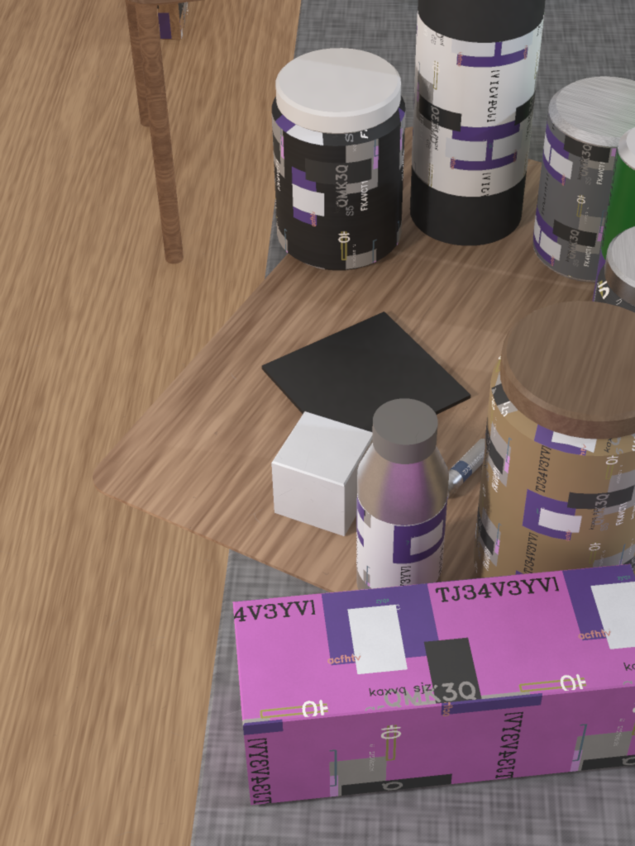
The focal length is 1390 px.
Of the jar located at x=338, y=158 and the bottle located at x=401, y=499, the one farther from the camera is the jar.
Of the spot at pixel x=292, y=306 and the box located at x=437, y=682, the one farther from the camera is the spot at pixel x=292, y=306.
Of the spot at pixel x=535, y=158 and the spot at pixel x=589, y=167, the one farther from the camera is the spot at pixel x=535, y=158.
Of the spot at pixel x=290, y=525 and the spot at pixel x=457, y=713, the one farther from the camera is the spot at pixel x=290, y=525.
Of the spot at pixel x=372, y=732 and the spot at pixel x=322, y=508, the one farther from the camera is the spot at pixel x=322, y=508.
